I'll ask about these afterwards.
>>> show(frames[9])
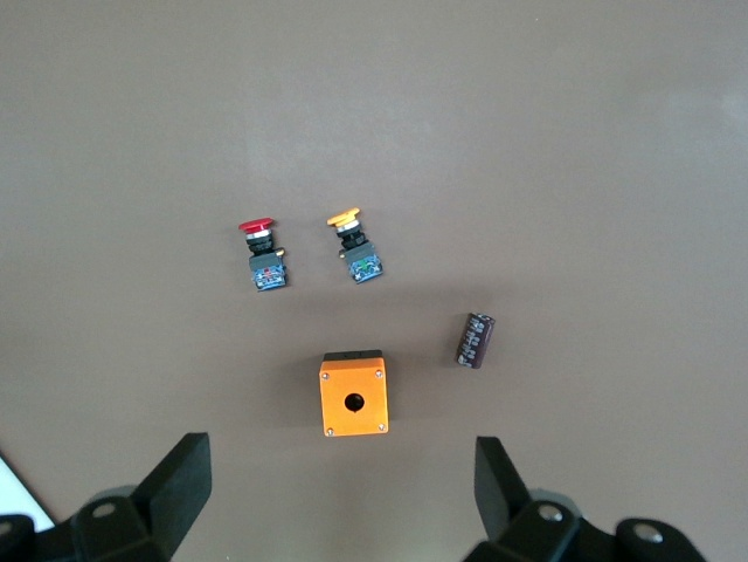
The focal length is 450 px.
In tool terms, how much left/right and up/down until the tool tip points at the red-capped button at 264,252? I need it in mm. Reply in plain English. Before approaching the red-capped button at 264,252, the arm must first move 112mm to the left and 54mm up.
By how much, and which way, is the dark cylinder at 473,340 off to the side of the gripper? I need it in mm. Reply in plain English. Measured left/right from the fingertips, the dark cylinder at 473,340 sits 129mm to the right.
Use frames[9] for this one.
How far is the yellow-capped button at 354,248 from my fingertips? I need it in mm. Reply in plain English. The straight-line distance between the gripper tips and the yellow-capped button at 354,248 is 357mm.
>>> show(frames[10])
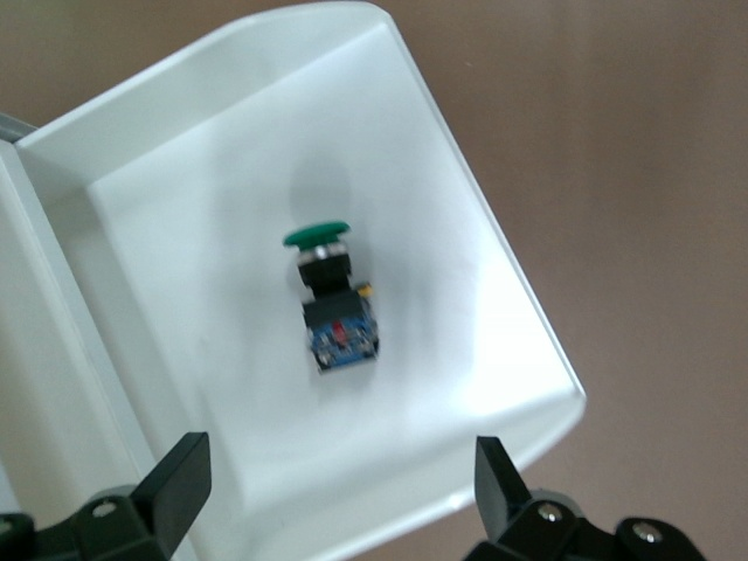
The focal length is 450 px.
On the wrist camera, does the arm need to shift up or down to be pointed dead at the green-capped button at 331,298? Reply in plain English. To face the green-capped button at 331,298 head-on, the arm should shift in its camera frame up.
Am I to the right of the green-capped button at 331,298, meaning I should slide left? yes
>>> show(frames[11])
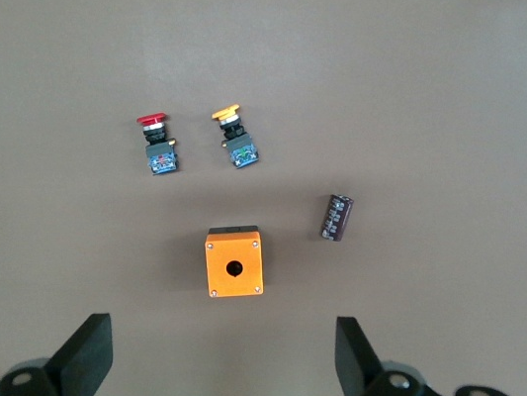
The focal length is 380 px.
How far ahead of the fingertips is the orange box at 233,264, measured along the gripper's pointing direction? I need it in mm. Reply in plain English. Ignoring sideways offset, the orange box at 233,264 is ahead of the fingertips along the gripper's axis by 349mm.
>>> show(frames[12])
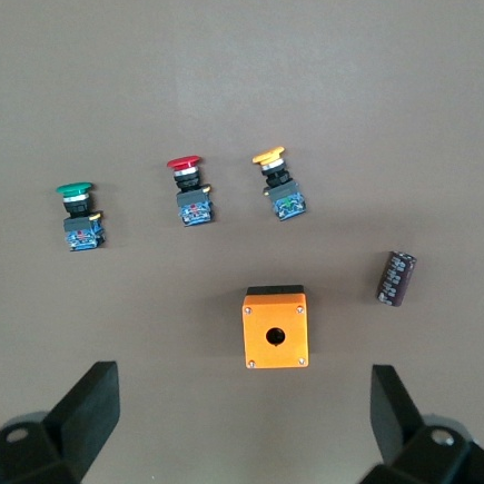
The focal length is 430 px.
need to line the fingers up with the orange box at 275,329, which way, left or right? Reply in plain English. Compared with the jaws, the orange box at 275,329 is off to the right.
